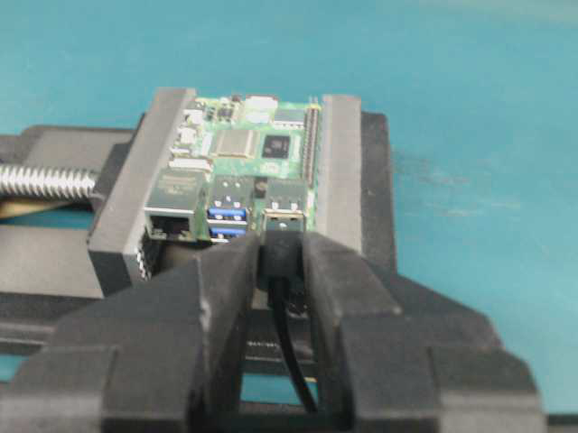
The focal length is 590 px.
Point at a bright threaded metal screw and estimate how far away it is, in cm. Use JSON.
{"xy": [21, 180], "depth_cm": 23.9}
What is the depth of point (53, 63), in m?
0.392
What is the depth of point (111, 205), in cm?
20.8
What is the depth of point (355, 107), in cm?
25.5
